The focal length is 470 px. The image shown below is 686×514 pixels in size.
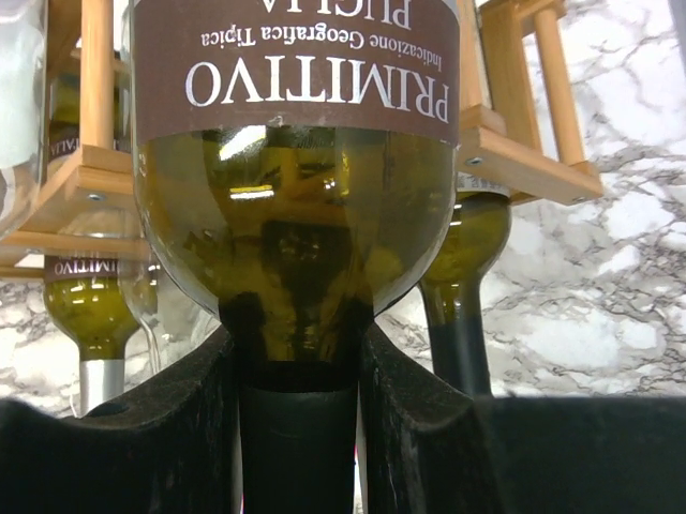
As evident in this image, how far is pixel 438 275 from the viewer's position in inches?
9.49

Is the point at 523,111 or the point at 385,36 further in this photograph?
the point at 523,111

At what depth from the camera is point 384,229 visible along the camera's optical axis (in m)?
0.10

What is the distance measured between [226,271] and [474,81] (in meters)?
0.14

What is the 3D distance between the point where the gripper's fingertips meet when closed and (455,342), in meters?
0.12

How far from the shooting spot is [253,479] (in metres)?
0.11

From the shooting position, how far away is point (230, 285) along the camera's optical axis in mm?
102

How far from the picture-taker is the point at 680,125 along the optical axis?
0.43 metres

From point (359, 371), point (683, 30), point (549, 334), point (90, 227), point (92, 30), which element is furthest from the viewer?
point (683, 30)

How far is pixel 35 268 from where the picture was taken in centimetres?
32.9

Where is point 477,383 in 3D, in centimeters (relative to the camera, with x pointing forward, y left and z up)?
(23.4, -6.7, -6.3)

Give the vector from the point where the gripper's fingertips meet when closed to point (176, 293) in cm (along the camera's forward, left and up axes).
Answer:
(10.2, 7.9, 0.0)

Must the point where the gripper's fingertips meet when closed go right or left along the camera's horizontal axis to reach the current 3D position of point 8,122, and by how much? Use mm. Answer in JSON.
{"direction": "left", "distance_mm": 140}

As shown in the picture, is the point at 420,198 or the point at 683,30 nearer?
the point at 420,198

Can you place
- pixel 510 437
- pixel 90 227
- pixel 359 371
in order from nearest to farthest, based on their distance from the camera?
1. pixel 510 437
2. pixel 359 371
3. pixel 90 227

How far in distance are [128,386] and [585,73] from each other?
19.69 inches

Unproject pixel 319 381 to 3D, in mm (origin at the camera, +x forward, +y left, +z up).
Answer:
(112, 6, -30)

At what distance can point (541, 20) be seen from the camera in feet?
0.86

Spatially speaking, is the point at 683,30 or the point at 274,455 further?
the point at 683,30

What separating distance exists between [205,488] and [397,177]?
0.234ft

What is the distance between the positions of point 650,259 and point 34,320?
1.772 feet

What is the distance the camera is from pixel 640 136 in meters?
0.43

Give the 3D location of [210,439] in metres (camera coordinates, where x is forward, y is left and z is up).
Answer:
(0.088, 0.026, -0.035)

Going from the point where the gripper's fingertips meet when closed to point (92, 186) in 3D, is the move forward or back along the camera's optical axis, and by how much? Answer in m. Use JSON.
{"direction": "forward", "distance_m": 0.025}

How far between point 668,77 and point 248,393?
49.9cm

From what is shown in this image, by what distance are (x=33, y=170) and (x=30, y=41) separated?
65 mm

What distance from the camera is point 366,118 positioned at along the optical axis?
92 mm
